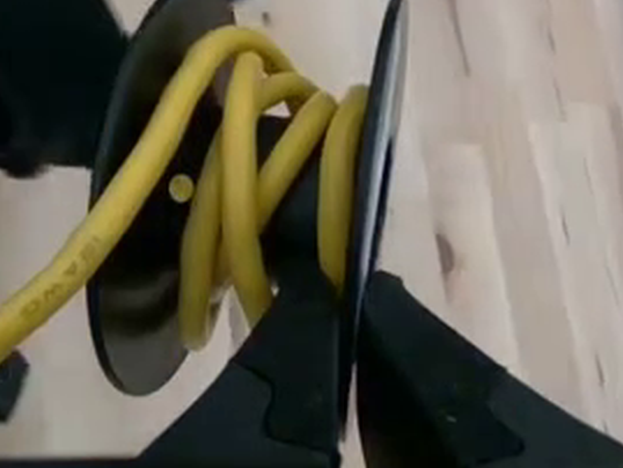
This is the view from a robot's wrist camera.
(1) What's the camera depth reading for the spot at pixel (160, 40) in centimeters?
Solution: 11.7 centimeters
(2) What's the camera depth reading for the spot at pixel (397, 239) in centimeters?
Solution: 43.7 centimeters
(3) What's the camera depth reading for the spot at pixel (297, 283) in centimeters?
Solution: 10.0 centimeters
